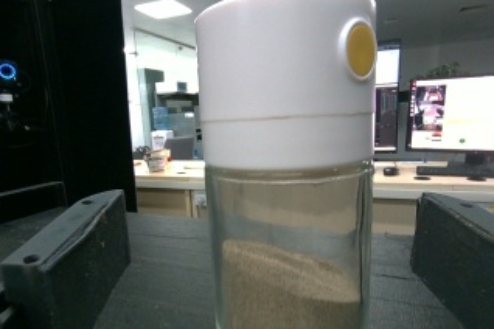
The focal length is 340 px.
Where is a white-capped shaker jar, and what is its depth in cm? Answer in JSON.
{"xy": [309, 264], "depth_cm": 10.8}
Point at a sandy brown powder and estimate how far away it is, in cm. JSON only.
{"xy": [294, 306], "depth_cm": 10.9}
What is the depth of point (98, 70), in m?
1.273
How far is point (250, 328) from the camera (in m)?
0.116
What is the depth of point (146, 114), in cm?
404.3
